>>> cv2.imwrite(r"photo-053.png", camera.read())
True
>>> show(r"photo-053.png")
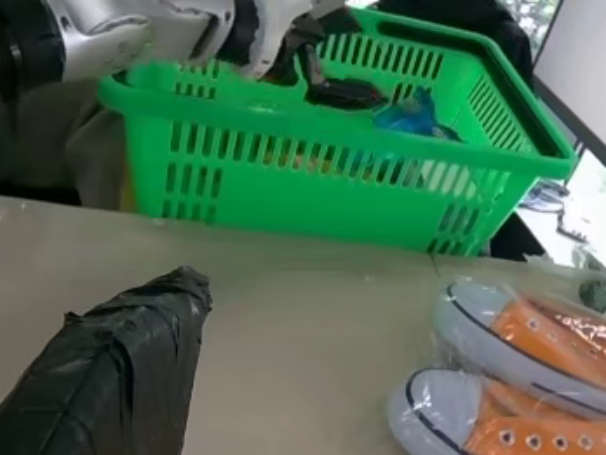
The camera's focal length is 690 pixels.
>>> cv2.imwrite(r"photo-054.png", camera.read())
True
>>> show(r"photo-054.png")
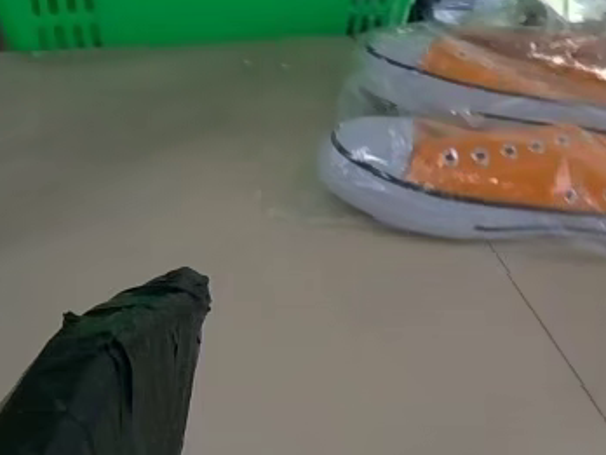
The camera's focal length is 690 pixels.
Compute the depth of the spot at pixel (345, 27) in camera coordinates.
About 577 mm.

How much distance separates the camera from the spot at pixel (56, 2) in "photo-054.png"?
About 498 mm.

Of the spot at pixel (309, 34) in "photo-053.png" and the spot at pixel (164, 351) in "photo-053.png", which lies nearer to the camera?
The spot at pixel (164, 351) in "photo-053.png".

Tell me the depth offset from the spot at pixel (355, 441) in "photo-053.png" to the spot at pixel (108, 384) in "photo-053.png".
About -369 mm.

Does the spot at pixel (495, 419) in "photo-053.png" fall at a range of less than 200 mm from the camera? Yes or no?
No.

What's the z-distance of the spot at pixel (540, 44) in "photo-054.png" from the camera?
About 432 mm.

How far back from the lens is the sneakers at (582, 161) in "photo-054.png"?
About 370 mm.

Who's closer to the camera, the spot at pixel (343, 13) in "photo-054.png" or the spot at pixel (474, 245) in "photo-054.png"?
The spot at pixel (474, 245) in "photo-054.png".

